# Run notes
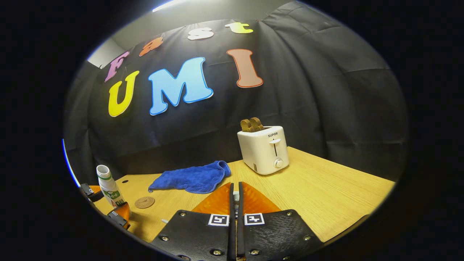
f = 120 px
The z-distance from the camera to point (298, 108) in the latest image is fifty-seven centimetres.
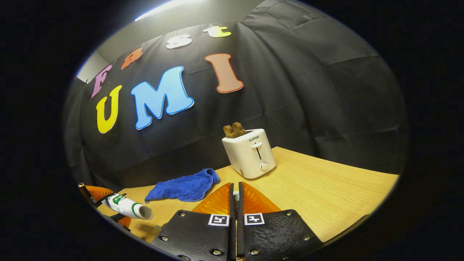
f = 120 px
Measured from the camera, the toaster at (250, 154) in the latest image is thirty-four centimetres away.
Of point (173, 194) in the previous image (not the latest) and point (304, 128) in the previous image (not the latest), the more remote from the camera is point (304, 128) in the previous image (not the latest).
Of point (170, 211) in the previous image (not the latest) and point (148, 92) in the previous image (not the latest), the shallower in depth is point (170, 211) in the previous image (not the latest).
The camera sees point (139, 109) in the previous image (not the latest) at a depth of forty-nine centimetres.
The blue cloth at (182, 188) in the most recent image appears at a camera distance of thirty-seven centimetres.
